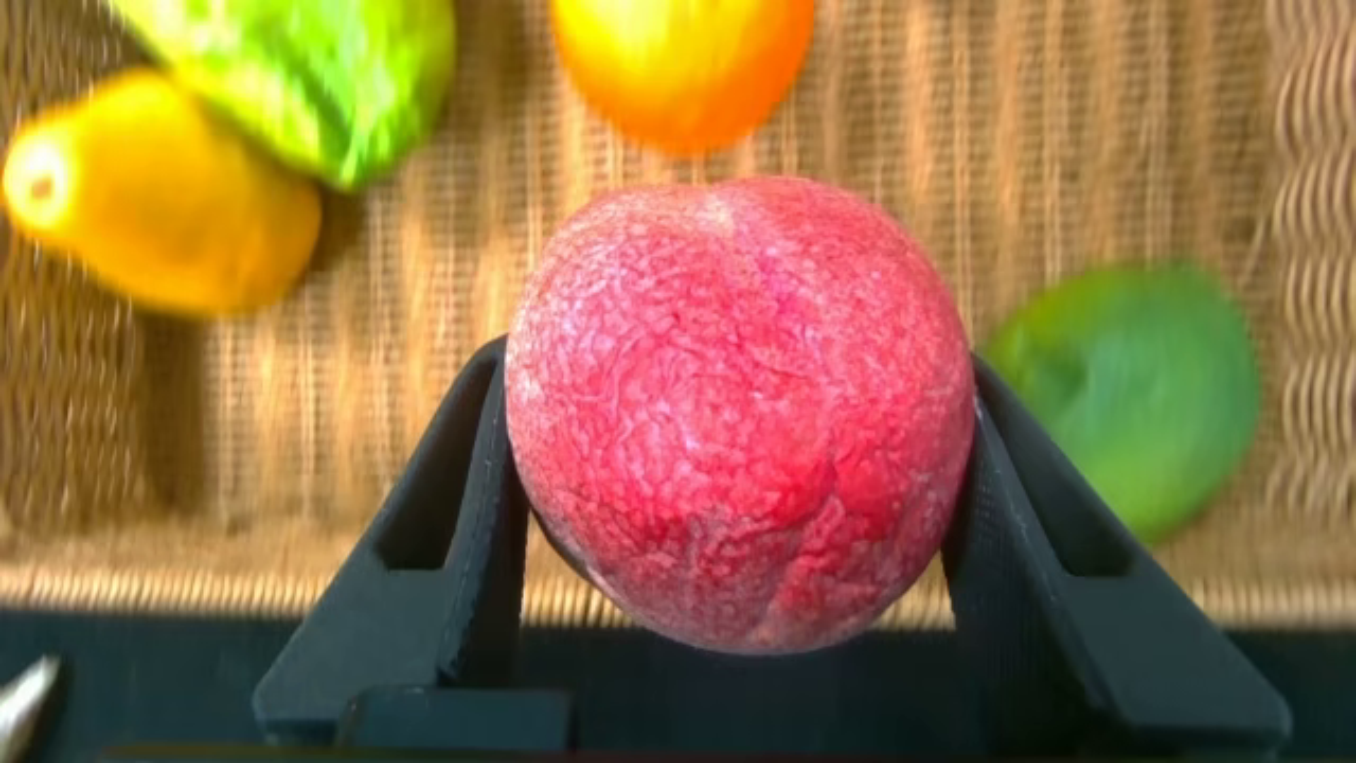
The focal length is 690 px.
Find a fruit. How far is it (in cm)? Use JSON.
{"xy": [742, 380], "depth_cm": 8.6}
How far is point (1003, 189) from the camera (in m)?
0.22
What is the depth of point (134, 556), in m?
0.20
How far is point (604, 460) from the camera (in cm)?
8.8
